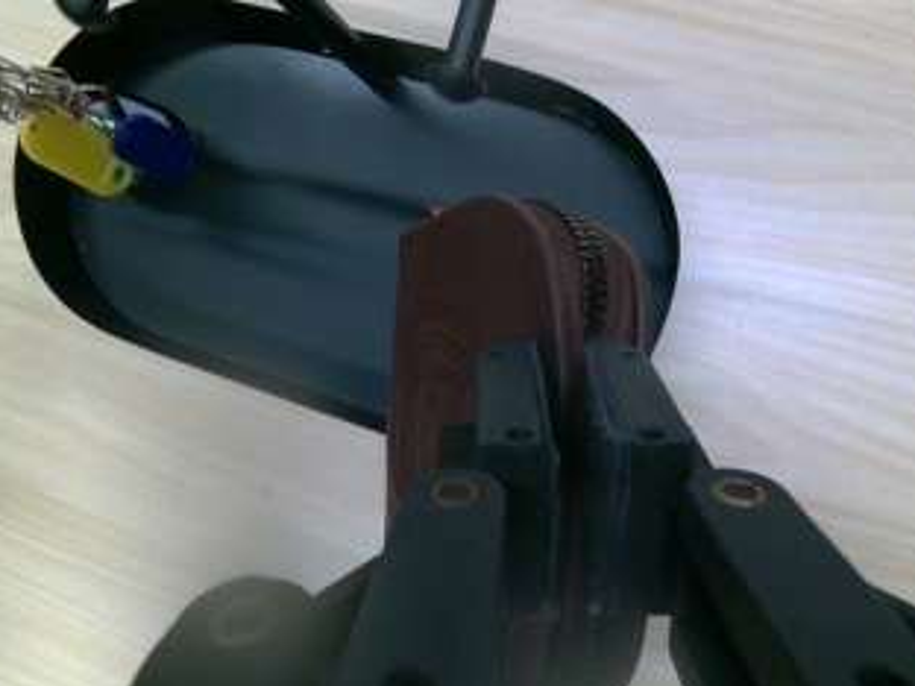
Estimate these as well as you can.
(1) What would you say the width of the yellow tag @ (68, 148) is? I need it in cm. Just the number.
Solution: 2.1
